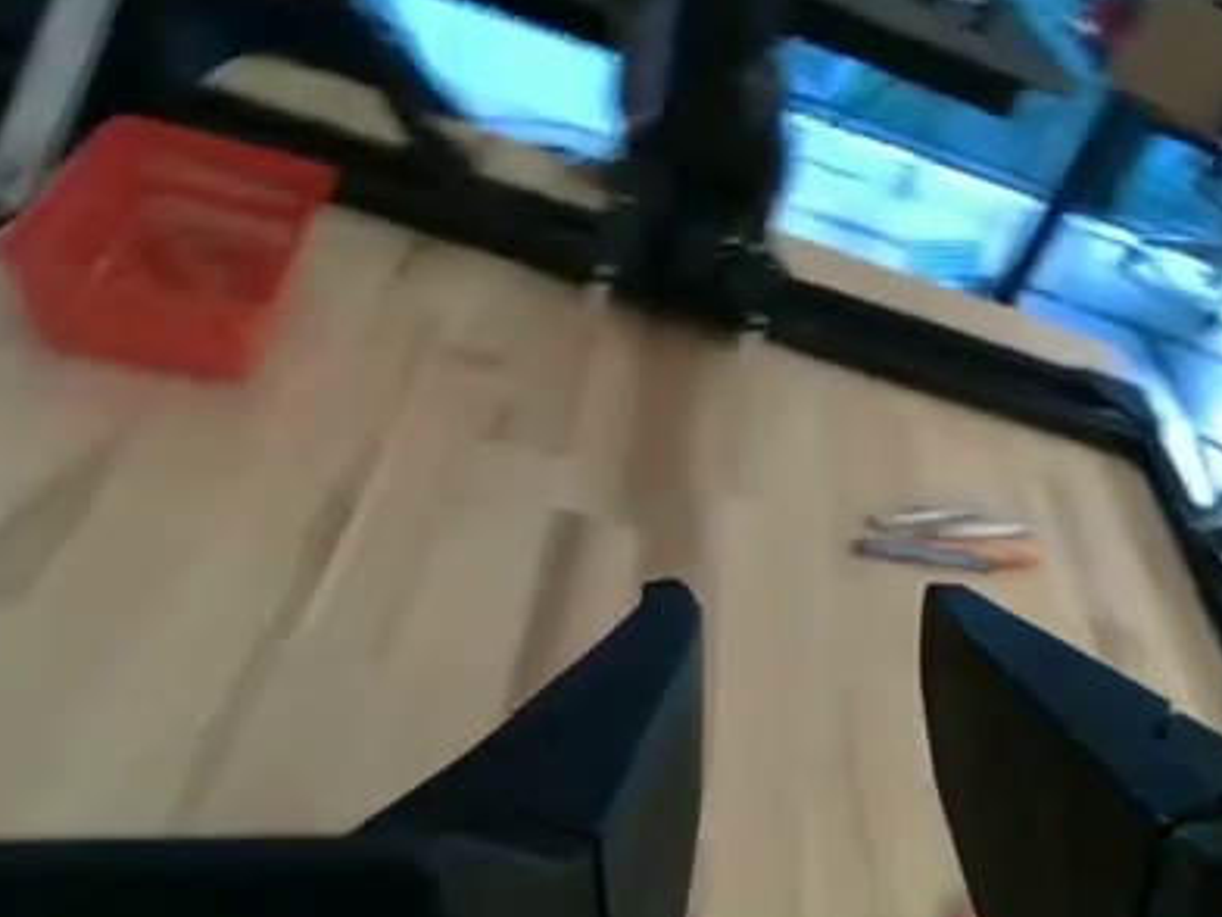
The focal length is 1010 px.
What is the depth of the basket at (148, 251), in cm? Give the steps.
True size ≈ 13.1 cm
Edge pixels: (22, 214), (285, 282)
Size in the image = sqrt((285 - 22)^2 + (282 - 214)^2) = 272 px
Depth = focal length * true size / size in the image = 1010 * 13.1 / 272 = 48.6 cm
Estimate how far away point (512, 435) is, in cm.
53.8
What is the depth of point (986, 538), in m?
0.608
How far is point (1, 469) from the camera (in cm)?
41.1
